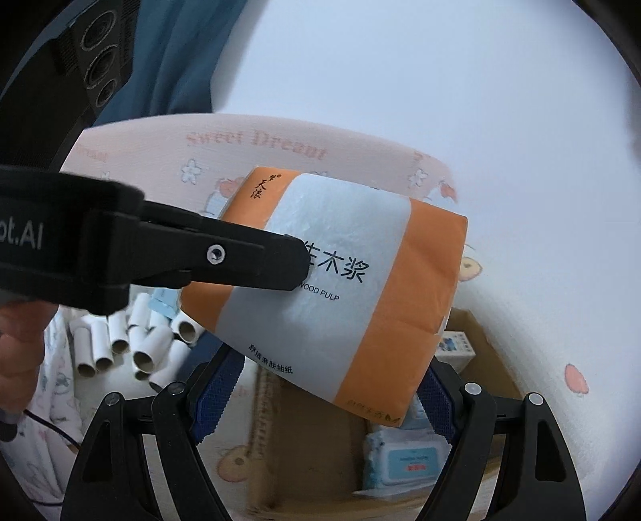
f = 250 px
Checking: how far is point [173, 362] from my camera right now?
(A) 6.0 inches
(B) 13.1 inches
B
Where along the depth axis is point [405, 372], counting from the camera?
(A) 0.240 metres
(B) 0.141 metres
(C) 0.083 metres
C
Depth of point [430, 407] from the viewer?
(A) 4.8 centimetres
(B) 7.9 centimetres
B
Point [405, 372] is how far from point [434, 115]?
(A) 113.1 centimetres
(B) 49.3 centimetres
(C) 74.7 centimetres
C
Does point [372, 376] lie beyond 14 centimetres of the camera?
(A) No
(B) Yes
A
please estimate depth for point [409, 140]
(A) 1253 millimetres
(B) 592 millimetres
B
